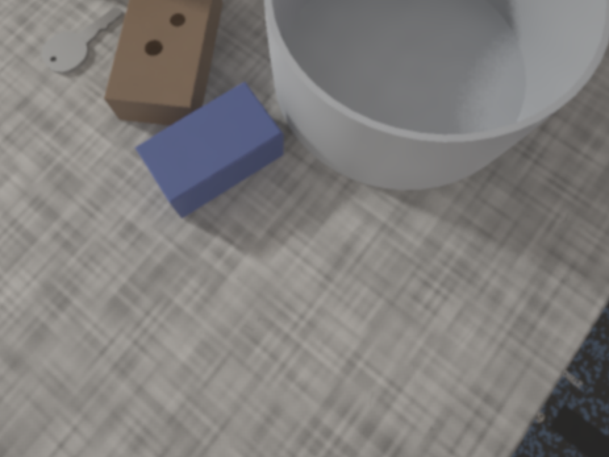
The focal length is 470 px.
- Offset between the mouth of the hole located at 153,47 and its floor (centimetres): 0.7
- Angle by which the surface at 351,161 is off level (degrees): 87
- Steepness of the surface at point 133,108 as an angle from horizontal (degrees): 90
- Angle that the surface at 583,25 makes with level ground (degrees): 88
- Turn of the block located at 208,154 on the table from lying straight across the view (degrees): 34
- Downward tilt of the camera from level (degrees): 75
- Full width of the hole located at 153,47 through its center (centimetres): 1.0
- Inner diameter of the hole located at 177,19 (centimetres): 0.9
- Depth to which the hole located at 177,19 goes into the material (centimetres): 0.5
